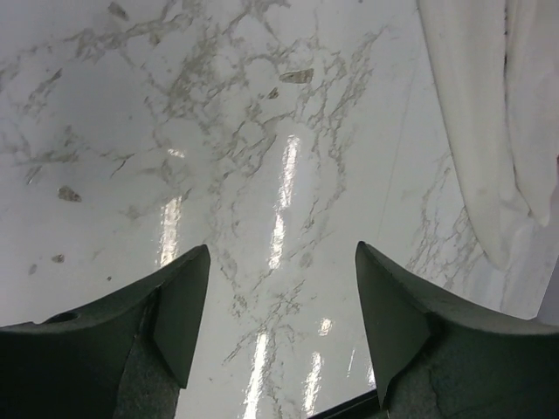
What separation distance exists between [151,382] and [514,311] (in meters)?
0.65

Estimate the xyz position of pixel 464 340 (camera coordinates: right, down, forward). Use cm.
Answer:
(3.2, 2.3, 6.0)

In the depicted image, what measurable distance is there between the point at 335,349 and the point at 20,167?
281mm

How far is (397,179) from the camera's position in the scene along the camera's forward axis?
302 millimetres

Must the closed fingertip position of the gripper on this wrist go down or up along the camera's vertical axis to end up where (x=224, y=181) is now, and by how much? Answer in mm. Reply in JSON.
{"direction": "up", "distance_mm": 37}

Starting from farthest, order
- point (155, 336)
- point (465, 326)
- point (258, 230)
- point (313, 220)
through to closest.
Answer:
1. point (313, 220)
2. point (258, 230)
3. point (155, 336)
4. point (465, 326)

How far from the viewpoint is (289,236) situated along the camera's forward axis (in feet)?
0.83

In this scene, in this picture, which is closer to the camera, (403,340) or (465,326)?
(465,326)

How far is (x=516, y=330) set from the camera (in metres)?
0.06

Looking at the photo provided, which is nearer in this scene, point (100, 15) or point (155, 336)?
point (155, 336)

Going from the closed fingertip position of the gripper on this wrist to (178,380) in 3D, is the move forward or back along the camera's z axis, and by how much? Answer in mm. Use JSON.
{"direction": "back", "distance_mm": 41}

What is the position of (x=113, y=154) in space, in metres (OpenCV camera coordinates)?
(-0.087, -0.029, 0.173)

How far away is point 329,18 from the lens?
0.722ft

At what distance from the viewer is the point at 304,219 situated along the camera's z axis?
255 millimetres

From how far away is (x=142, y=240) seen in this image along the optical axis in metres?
0.19

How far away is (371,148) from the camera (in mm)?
274

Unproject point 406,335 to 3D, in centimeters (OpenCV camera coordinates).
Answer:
(3.2, 3.3, 8.9)

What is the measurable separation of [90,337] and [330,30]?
225mm

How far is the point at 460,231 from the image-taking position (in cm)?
39.1

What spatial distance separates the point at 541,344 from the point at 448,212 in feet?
1.15

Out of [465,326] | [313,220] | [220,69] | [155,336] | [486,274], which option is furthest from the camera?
[486,274]

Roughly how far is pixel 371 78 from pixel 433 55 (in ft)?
0.23

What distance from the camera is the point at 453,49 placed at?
29.3cm

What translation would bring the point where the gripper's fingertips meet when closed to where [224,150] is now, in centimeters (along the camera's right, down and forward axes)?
(-3.4, -5.5, 5.6)

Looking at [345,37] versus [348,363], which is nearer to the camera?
[345,37]

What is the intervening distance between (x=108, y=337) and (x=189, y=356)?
0.06 m

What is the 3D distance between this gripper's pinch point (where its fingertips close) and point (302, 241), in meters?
0.11
